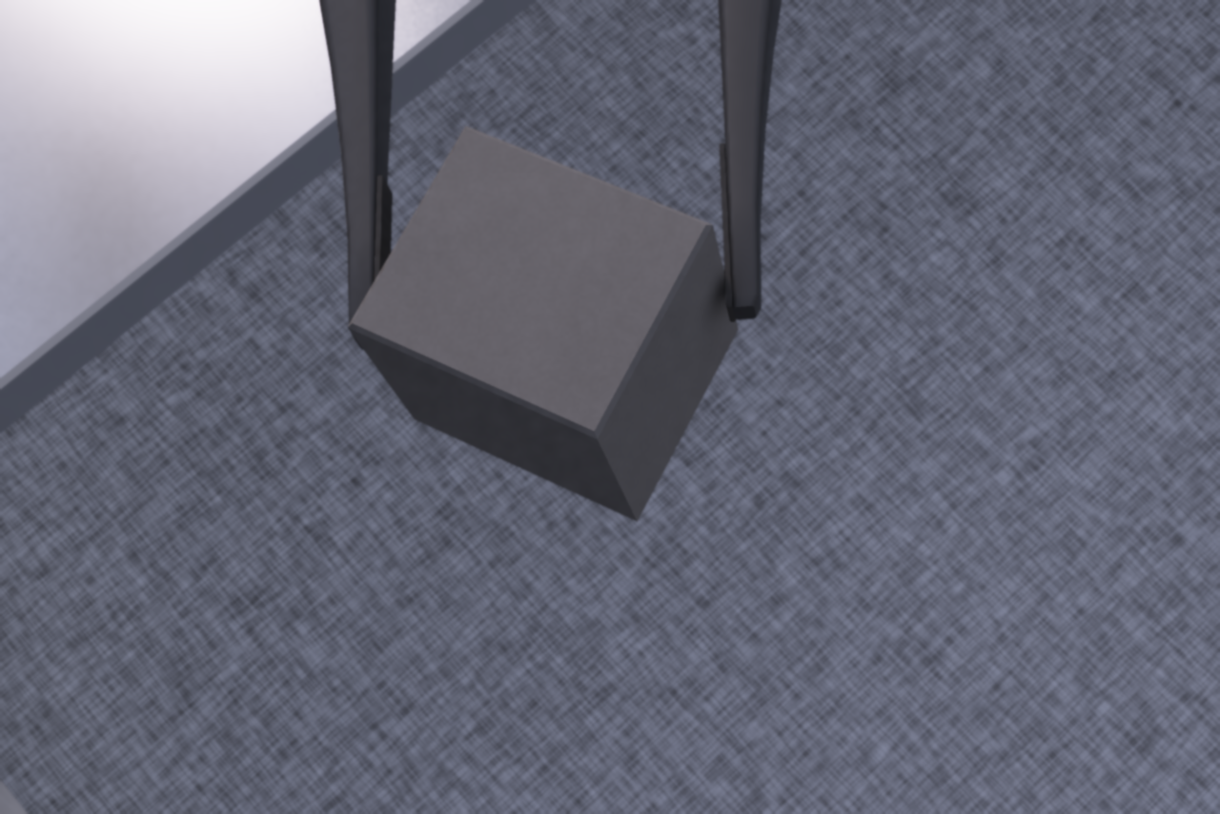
When you look at this photo, can you tell me which of the two, the block at x=550, y=320 or the surface at x=477, y=25, is positioned farther away from the camera that took it?
Answer:
surface at x=477, y=25
What's the depth to the surface at x=740, y=275 (cm)?
Answer:
28.1
How much distance lies between the block at x=550, y=320 and the surface at x=629, y=491, point to point (cm)?
Answer:
3.2
Please report the distance between the lens and the surface at x=629, y=491. In cm, please.
Answer:
28.3
Estimate the distance between the camera and the surface at x=293, y=282. In cm, please.
Answer:
130.2
